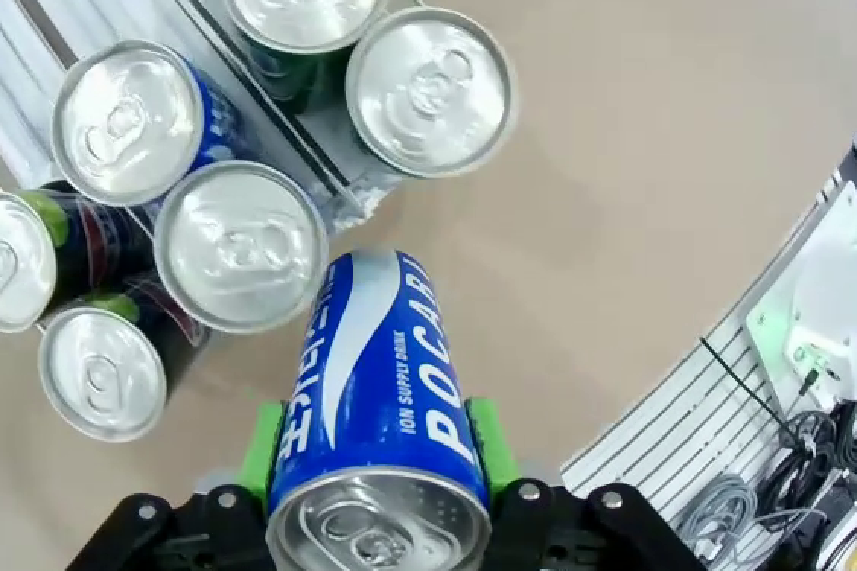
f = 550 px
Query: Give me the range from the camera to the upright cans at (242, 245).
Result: Roughly 15.9 centimeters.
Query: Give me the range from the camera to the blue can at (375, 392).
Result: Roughly 12.0 centimeters.
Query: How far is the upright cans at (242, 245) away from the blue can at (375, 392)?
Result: Roughly 6.5 centimeters in a straight line.
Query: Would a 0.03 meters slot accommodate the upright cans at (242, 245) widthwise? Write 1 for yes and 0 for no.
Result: 0
